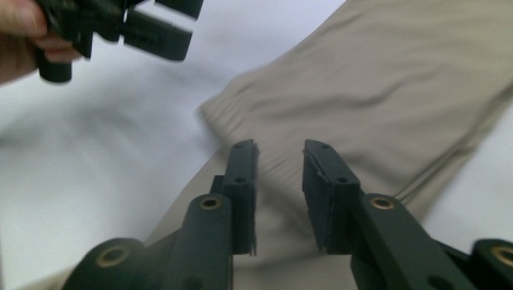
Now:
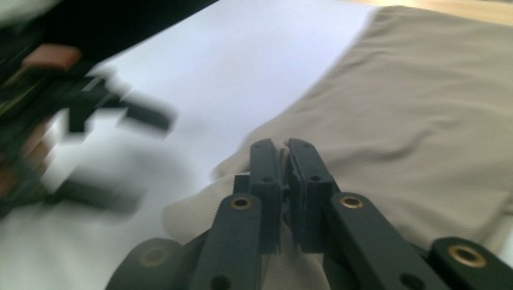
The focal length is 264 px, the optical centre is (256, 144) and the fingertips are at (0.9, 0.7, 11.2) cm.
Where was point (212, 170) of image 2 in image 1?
[197, 109]
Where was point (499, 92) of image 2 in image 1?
[477, 48]
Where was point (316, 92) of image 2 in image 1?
[302, 48]
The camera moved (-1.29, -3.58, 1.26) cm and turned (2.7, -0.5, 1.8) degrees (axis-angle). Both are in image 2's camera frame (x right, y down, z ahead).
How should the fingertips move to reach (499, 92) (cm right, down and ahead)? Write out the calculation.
Match in image 1: (477, 48)
Lens distortion: small
With the camera's turn undone = (477, 48) rotated by (-2.7, 0.5, -1.8) degrees = (474, 54)
Shift in y = 54 − 92 = -38 px
Pixels from centre = 54 − 144 = -90 px
Depth = (focal length × move down − pixels from centre × move ahead) ÷ shift = (264 × (-3.58) − (-90) × 1.26) ÷ (-38) = (-945.12 − (-113.4)) ÷ (-38) = -831.72 ÷ (-38) = 21.9 cm
Right of the camera ≈ 20.4 cm
Down from the camera ≈ -4.4 cm
From the fingertips = (right, down, depth) − fingertips = (20.4, -4.4, 21.9) − (0.9, 0.7, 11.2) = (19.5, -5.1, 10.7) cm
Between the fingers? no
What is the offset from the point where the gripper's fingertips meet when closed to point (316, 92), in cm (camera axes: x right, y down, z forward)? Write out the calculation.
Match in image 1: (302, 48)
Lens distortion: small
With the camera's turn undone = (302, 48) rotated by (-2.7, 0.5, -1.8) degrees = (301, 60)
Shift in y = 60 − 92 = -32 px
Pixels from centre = 60 − 144 = -84 px
Depth = (focal length × move down − pixels from centre × move ahead) ÷ shift = (264 × (-3.58) − (-84) × 1.26) ÷ (-32) = (-945.12 − (-105.84)) ÷ (-32) = -839.28 ÷ (-32) = 26.2 cm
Right of the camera = (x − centre x) × depth ÷ focal length = (316 − 256) × 26.2 ÷ 264 = 6.0 cm
Down from the camera = (y − centre y) × depth ÷ focal length = (92 − 144) × 26.2 ÷ 264 = -5.2 cm
From the fingertips = (right, down, depth) − fingertips = (6.0, -5.2, 26.2) − (0.9, 0.7, 11.2) = (5.1, -5.9, 15.0) cm
Between the fingers? no
